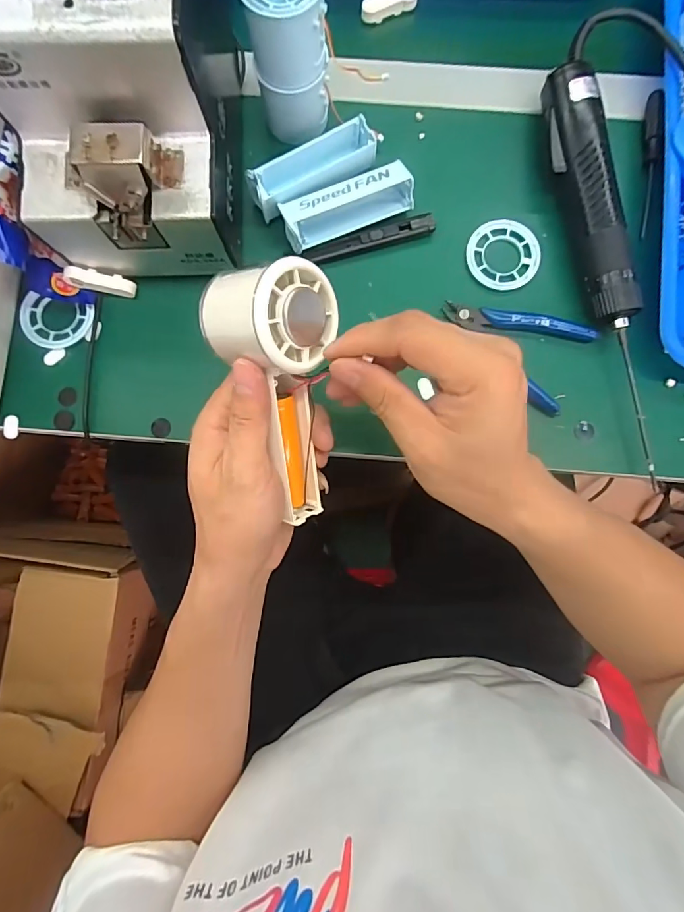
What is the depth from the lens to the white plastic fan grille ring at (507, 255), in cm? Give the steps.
Edge pixels: (465, 255), (541, 255)
Real span across the view: about 6.2 cm
Span in the image = 541 - 465 = 76 px
Focal length: about 450 px
Depth = focal length * real span / span in the image = 450 * 6.2 / 76 = 36.7 cm
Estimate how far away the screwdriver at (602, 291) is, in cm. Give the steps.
Edge pixels: (570, 62), (654, 482)
Real span across the view: about 32.6 cm
Span in the image = sqrt((654 - 570)^2 + (482 - 62)^2) = 428 px
Depth = focal length * real span / span in the image = 450 * 32.6 / 428 = 34.3 cm
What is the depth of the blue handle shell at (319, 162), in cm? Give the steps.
Edge pixels: (252, 199), (375, 134)
Real span across the view: about 11.0 cm
Span in the image = sqrt((375 - 252)^2 + (199 - 134)^2) = 139 px
Depth = focal length * real span / span in the image = 450 * 11.0 / 139 = 35.6 cm
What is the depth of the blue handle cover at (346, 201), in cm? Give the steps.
Edge pixels: (285, 231), (414, 183)
Real span across the view: about 10.8 cm
Span in the image = sqrt((414 - 285)^2 + (231 - 183)^2) = 138 px
Depth = focal length * real span / span in the image = 450 * 10.8 / 138 = 35.2 cm
